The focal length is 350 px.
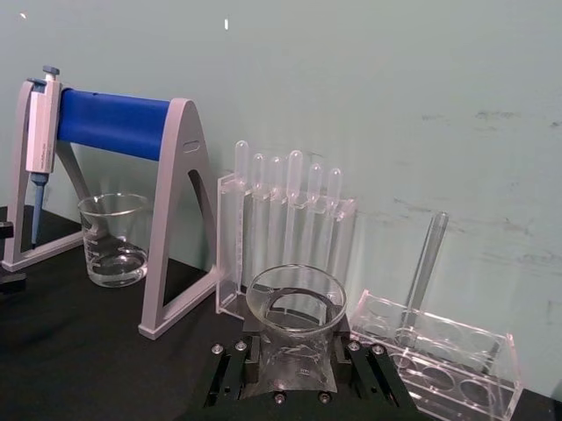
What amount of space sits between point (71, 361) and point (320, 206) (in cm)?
31.5

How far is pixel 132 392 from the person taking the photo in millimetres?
339

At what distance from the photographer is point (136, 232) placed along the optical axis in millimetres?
493

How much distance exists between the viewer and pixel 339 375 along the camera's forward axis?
0.460 feet

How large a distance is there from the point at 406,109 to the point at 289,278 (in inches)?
10.31

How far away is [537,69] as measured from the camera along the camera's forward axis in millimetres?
293

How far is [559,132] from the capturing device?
0.30 meters

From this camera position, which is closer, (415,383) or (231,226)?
(415,383)

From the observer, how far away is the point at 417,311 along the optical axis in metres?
0.40

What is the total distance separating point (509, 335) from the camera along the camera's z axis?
14.00 inches

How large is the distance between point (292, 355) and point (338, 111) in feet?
0.99

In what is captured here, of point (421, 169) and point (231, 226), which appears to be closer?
point (421, 169)

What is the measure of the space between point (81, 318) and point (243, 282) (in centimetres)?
21.7

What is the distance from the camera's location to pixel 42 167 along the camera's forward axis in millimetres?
446

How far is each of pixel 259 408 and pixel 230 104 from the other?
0.41 metres

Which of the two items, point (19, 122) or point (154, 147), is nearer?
point (154, 147)

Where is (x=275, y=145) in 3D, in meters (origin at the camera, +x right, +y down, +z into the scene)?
(-0.004, -0.083, 0.436)

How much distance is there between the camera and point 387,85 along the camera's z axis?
35.3cm

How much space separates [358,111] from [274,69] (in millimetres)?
113

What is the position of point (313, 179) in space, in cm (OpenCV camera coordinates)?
(3.7, -3.4, 37.2)

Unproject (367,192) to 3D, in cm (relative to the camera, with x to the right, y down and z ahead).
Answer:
(10.2, -2.1, 39.7)
